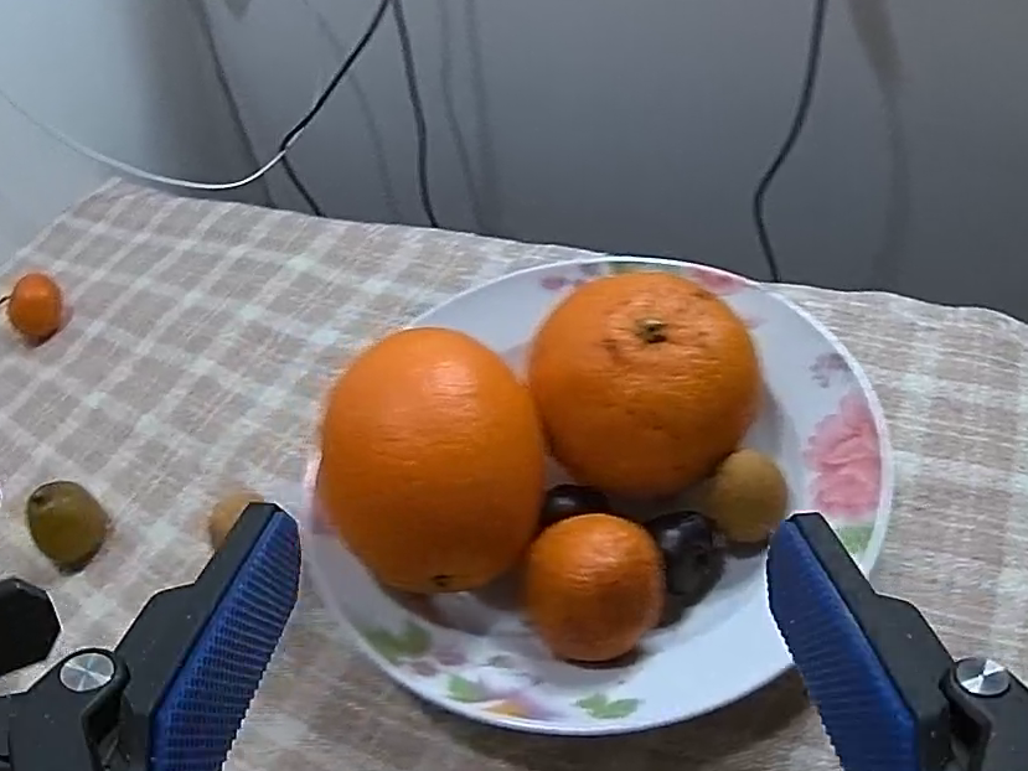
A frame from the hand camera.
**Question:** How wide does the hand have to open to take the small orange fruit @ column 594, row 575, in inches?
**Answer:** I'd estimate 1.4 in.

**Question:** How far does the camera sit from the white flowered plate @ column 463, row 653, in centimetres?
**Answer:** I'd say 19.0 cm.

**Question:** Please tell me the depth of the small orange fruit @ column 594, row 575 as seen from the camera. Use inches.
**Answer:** The depth is 7.0 in.

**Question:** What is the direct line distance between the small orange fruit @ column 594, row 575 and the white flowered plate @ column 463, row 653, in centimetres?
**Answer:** Estimated: 4.4 cm.

